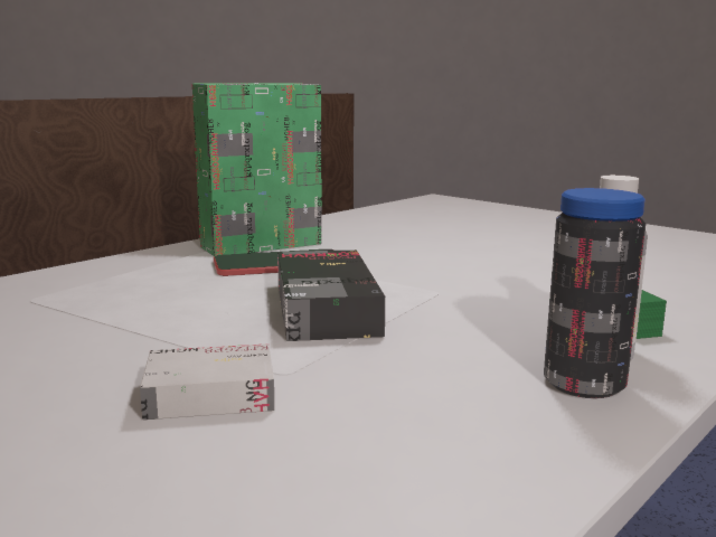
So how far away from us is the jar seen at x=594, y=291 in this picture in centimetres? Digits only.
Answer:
51.5
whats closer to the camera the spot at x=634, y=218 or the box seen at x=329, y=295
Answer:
spot at x=634, y=218
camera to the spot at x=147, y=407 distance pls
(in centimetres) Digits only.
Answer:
50.0
